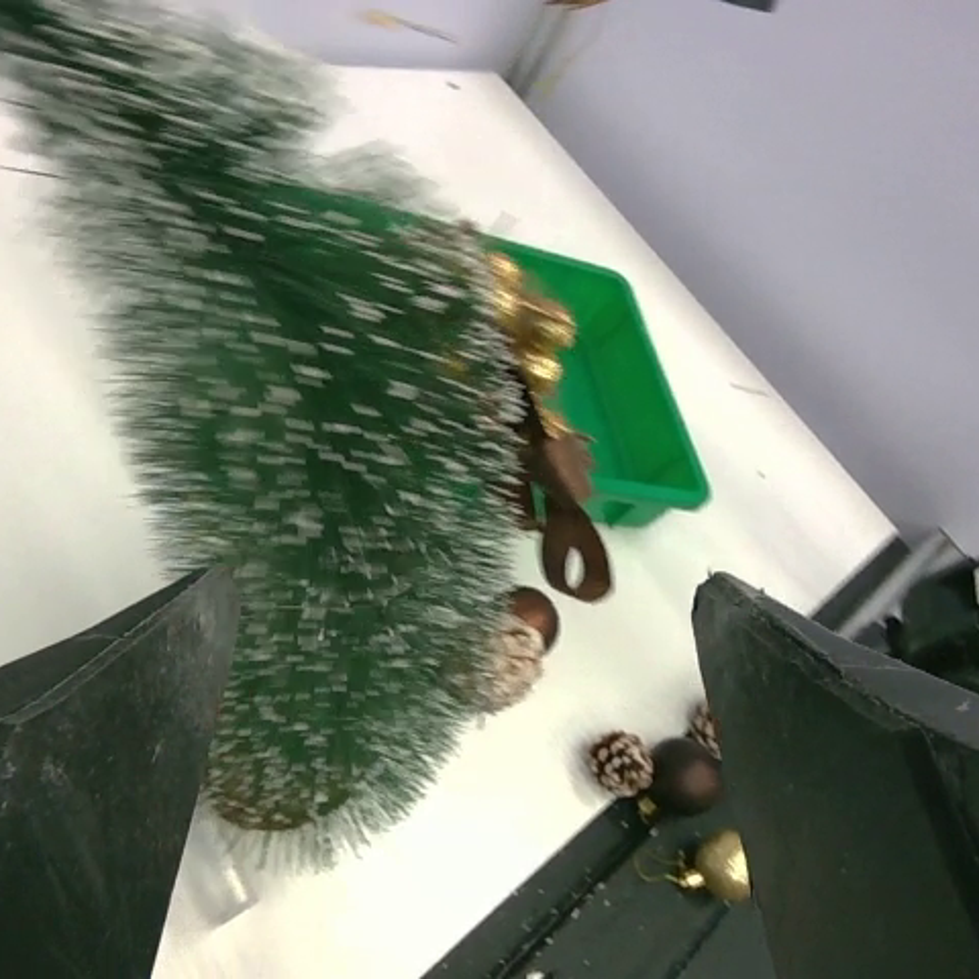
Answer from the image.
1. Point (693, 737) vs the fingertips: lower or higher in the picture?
Point (693, 737) is lower in the picture.
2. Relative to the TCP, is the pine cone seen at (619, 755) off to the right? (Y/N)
Y
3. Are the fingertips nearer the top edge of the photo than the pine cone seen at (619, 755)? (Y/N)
Y.
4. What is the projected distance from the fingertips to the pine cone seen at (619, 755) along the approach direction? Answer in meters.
I'd say 0.107 meters.
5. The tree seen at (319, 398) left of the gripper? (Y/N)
Y
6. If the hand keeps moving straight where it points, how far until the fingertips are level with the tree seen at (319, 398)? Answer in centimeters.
5.9 centimeters.
